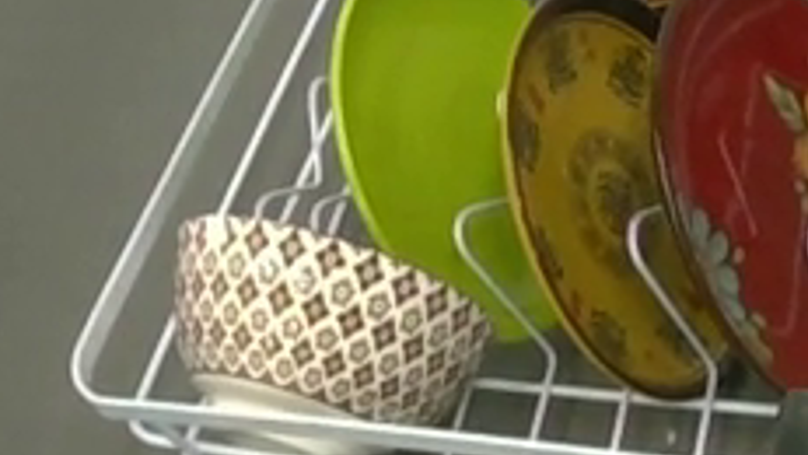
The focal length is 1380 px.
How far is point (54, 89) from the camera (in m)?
0.74
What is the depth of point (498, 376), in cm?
53.6
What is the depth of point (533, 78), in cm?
47.3
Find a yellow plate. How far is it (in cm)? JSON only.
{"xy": [606, 201], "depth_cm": 49.1}
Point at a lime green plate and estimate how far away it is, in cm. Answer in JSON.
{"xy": [431, 120], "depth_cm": 49.6}
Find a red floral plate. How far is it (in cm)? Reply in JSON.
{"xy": [781, 173], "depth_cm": 45.4}
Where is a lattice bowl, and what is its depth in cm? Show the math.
Position in the image: (330, 323)
Opposite edges: (176, 303), (464, 389)
Apparent span = √((464 - 176)² + (389 - 303)²) = 301 px
Actual span ≈ 9.9 cm
Distance from the camera = focal length × actual span / apparent span = 1380 × 9.9 / 301 = 45.4 cm
